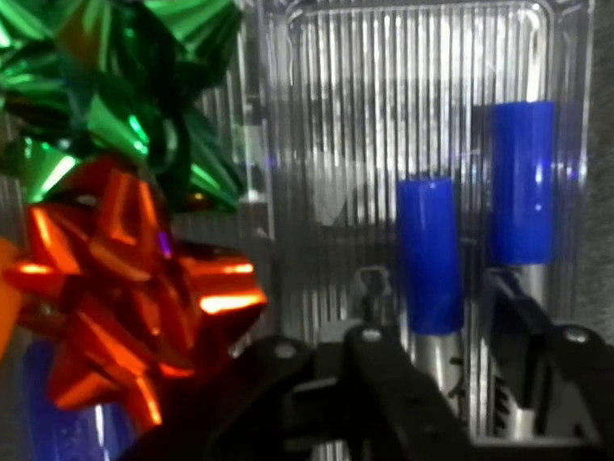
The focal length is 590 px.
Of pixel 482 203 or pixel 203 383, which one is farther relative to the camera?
pixel 482 203

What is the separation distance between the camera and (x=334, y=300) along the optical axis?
183 mm

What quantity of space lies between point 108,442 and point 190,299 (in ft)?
0.18

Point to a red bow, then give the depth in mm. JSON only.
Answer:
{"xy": [136, 285], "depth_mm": 115}

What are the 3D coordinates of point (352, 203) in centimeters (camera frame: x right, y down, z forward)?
(1.4, -0.8, 17.8)

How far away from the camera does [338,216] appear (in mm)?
179

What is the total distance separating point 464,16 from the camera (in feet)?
0.55

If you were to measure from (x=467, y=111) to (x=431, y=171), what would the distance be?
0.066 ft

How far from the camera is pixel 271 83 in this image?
0.574 feet

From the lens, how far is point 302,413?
4.55 inches

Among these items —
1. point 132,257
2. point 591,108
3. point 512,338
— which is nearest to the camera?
point 132,257

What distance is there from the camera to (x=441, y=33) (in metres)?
0.17

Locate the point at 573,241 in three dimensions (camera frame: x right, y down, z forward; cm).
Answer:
(8.0, 0.3, 17.4)

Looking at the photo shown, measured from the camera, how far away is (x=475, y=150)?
173mm

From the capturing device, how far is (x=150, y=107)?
0.11 metres

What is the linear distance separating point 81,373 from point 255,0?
0.11m

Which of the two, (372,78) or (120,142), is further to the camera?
(372,78)

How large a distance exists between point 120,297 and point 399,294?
0.09 meters

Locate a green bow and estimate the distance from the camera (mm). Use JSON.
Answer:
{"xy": [79, 76], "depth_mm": 108}
